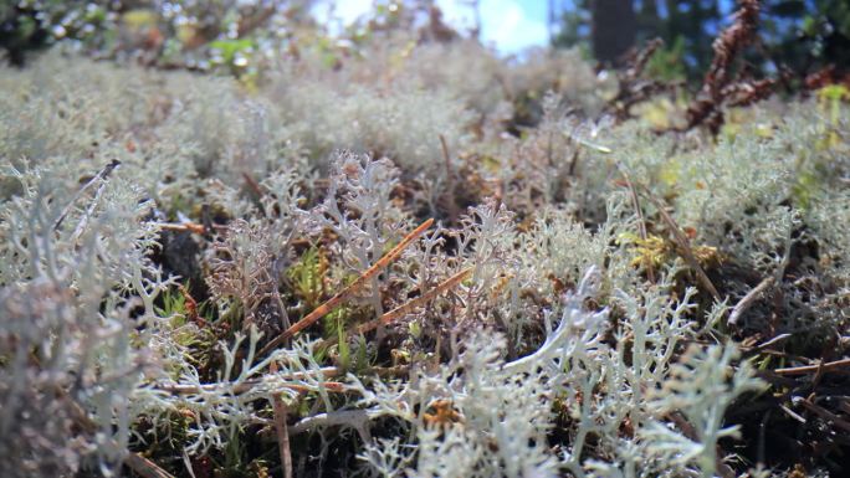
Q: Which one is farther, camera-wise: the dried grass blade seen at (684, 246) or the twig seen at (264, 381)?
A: dried grass blade
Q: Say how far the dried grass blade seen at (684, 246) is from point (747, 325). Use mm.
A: 23
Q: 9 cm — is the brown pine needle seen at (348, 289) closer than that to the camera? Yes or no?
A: No.
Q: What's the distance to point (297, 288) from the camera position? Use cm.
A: 21.8
